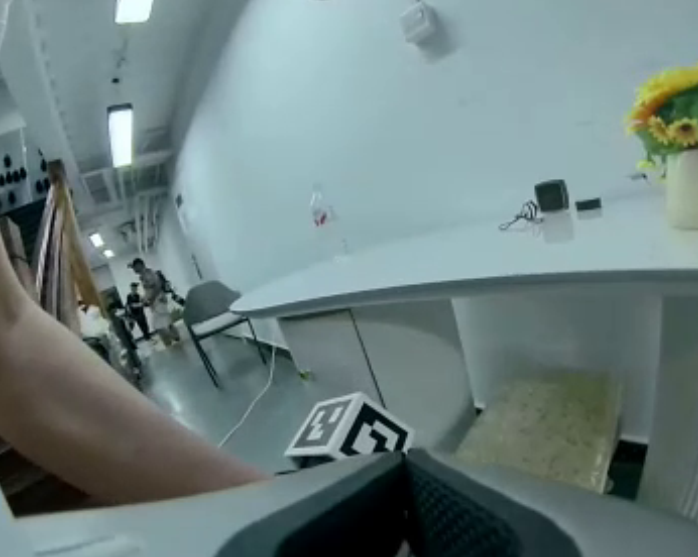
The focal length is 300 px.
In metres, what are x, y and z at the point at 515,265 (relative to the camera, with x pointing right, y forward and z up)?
(0.155, 0.261, 0.014)

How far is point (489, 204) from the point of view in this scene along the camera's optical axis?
0.720 metres

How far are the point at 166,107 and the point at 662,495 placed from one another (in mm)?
4273

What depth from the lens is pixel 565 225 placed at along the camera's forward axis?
1.237 feet

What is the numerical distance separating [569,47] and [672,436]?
28.82 inches

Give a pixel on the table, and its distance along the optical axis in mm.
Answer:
(626, 263), 170 mm

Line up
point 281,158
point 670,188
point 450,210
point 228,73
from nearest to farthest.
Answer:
1. point 670,188
2. point 450,210
3. point 281,158
4. point 228,73

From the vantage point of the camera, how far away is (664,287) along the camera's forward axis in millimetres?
142

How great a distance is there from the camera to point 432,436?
570 mm

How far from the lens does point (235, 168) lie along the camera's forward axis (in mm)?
1991

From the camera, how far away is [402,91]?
808 millimetres

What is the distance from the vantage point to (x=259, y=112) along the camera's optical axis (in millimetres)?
1507

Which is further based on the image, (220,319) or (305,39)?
(220,319)

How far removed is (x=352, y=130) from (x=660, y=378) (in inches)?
42.38

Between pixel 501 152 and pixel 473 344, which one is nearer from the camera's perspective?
pixel 501 152

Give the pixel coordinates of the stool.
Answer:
[549, 426]

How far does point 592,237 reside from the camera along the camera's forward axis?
0.273 meters

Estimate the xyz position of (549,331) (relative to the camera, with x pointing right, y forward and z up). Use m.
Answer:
(0.512, 0.677, -0.137)

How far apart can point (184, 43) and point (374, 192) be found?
7.683 feet
